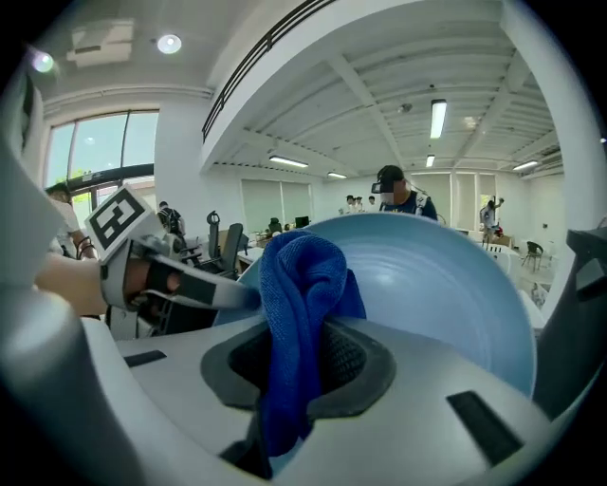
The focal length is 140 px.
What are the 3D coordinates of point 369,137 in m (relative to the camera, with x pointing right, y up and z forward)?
(1.518, 2.293, 2.597)

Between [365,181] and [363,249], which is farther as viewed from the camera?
[365,181]

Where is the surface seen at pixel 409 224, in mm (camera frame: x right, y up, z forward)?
(94, 14, 107)

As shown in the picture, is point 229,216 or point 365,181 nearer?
point 229,216

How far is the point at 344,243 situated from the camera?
14.6 cm

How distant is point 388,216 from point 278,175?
5532 mm

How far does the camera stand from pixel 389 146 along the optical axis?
2946mm

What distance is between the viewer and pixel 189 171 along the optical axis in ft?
9.647

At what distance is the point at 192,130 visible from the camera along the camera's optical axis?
2707mm

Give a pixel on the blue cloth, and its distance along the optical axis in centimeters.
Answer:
[302,284], 9.2 centimeters

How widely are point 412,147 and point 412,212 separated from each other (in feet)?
12.111

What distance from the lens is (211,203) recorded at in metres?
3.522

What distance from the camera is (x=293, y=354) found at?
0.074m

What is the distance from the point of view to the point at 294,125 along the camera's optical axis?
2.205 meters

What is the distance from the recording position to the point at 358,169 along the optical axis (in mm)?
4801

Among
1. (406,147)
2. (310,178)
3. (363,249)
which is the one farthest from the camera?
(310,178)

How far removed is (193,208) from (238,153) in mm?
1815

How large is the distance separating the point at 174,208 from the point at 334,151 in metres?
4.388
